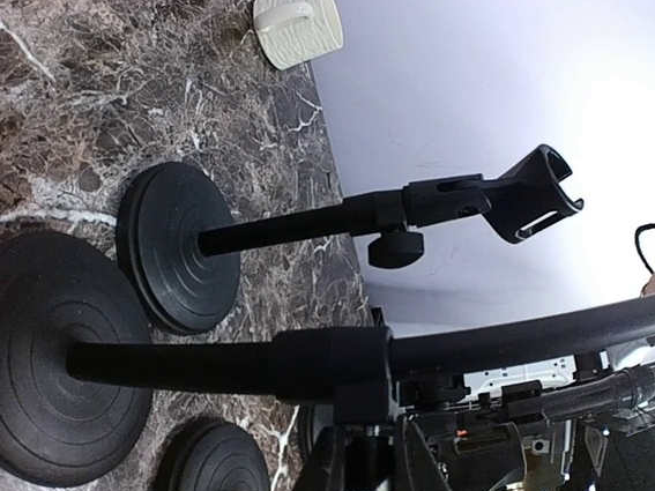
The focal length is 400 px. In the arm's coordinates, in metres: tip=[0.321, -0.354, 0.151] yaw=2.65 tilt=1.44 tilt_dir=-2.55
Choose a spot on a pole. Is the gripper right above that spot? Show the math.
Pole: pixel (208, 362)
Spot straight below the gripper: (68, 415)
Error right in the picture: about -0.007 m (measured parallel to the ground, though from here the point appears right of the landing spot)
Error up in the picture: about 0.024 m
Picture right, in the arm's axes = (cos(yaw), sin(yaw)) = (cos(2.65), sin(2.65)) = (-0.882, 0.472)
Picture up, in the arm's axes = (-sin(yaw), cos(yaw)) = (-0.472, -0.882)
Move = error right * picture right + error up * picture up = -0.007 * (-0.882, 0.472) + 0.024 * (-0.472, -0.882) = (-0.005, -0.024) m
Goal = tip + move = (0.321, -0.354) + (-0.005, -0.024) = (0.316, -0.378) m
Distance to move = sqrt((-0.005)^2 + (-0.024)^2) = 0.025 m
Lined up (within 0.02 m)? 0.025 >= 0.02, so no
